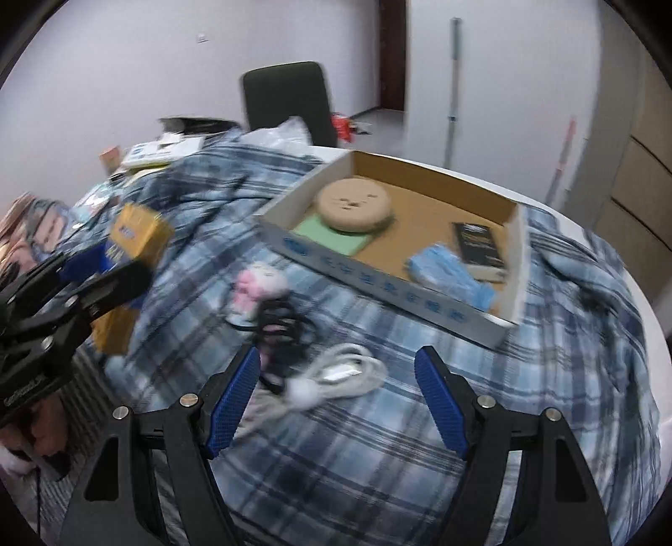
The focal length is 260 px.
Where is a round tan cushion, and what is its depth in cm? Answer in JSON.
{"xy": [353, 205], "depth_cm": 26.8}
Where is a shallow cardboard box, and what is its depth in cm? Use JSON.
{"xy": [430, 200], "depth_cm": 30.8}
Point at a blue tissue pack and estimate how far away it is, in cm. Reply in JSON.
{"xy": [435, 268], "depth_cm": 20.3}
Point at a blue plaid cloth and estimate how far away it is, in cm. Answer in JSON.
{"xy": [358, 471], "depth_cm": 13.1}
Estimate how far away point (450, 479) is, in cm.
11.9
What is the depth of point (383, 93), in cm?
317.6
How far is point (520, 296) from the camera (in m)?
0.16
